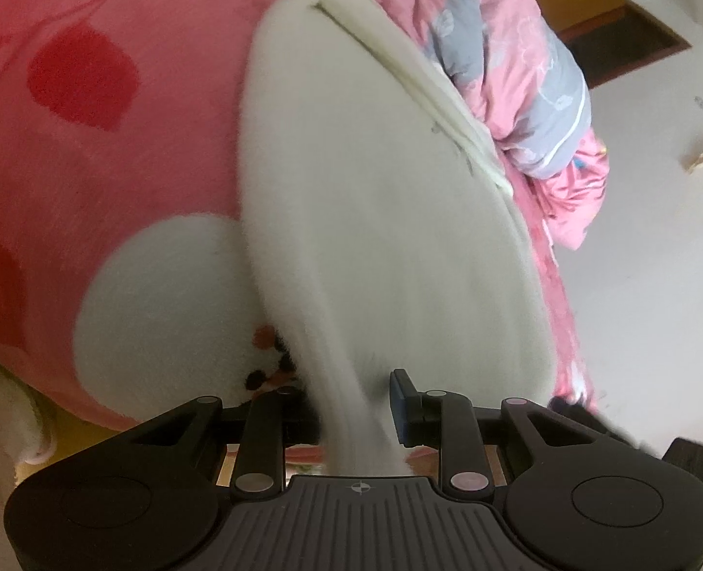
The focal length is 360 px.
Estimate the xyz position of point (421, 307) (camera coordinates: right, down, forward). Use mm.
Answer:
(35, 11, 182)

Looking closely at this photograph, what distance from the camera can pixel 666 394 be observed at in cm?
102.1

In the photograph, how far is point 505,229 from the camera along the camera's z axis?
382mm

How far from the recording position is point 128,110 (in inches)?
3.74

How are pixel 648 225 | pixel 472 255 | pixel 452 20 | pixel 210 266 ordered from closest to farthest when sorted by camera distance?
pixel 210 266 < pixel 472 255 < pixel 452 20 < pixel 648 225

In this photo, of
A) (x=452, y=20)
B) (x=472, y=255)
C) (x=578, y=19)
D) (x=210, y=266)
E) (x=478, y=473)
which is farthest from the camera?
(x=578, y=19)

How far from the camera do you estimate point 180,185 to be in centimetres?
10.8

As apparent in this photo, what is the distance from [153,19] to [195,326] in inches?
5.19

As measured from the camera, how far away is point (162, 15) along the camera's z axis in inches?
4.40

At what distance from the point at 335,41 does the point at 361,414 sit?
0.829 ft

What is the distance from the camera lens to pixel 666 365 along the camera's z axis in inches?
41.10

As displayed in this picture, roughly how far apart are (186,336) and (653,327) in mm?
1653

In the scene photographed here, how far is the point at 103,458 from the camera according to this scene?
58mm

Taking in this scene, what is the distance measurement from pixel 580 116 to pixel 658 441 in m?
1.345

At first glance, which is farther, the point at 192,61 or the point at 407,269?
the point at 407,269

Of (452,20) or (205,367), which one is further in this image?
(452,20)

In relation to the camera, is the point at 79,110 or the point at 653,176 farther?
the point at 653,176

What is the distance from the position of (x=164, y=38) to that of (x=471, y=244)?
24.4 centimetres

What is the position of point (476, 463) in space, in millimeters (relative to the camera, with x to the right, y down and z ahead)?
(25, 36, 64)

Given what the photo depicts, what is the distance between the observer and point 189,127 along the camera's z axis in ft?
0.376

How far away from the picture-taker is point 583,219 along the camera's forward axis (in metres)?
0.860

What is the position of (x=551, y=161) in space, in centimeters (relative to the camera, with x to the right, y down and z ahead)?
(47.0, -29.6, 73.4)

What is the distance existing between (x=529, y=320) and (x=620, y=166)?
65.52 inches
